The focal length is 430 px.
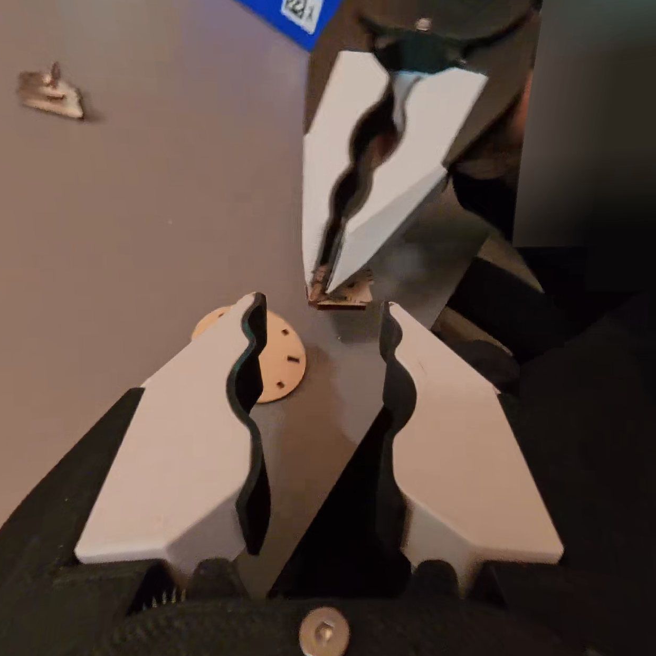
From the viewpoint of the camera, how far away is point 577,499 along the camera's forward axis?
0.069 meters

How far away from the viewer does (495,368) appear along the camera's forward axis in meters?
0.361

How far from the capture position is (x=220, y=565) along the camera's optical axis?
59 millimetres

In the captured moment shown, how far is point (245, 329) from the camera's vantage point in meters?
0.115

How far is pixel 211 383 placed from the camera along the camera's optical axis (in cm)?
9.5

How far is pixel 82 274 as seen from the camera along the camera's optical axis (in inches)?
7.44

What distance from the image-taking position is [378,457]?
19.0 cm

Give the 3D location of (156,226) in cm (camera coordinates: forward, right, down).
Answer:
(22.3, -8.9, -5.2)

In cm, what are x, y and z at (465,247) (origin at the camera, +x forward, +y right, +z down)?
(33.1, 10.6, -6.1)

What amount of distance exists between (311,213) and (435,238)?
0.175 meters

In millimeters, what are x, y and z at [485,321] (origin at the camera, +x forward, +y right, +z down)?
(387, 143, -5)

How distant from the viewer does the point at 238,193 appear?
0.265m

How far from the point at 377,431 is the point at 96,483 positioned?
14.3 centimetres

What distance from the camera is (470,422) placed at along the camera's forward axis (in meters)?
0.085
